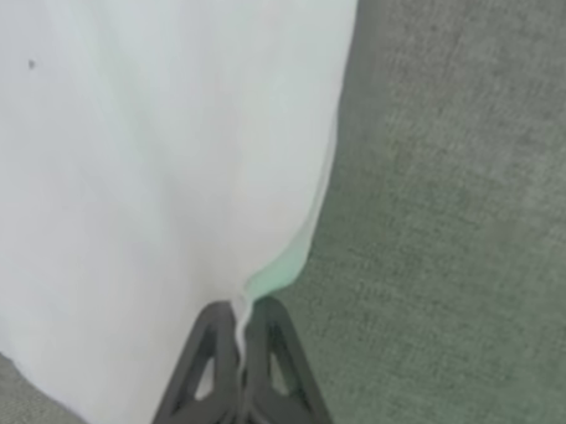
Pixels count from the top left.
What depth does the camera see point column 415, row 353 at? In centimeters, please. Roughly 13.7 centimeters.
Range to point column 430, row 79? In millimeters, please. 135 millimeters or so.
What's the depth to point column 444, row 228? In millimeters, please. 135 millimeters or so.
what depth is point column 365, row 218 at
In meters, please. About 0.138 meters.
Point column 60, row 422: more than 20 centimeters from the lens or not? no
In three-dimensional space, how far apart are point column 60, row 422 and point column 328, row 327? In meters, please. Straight line: 0.074 meters.
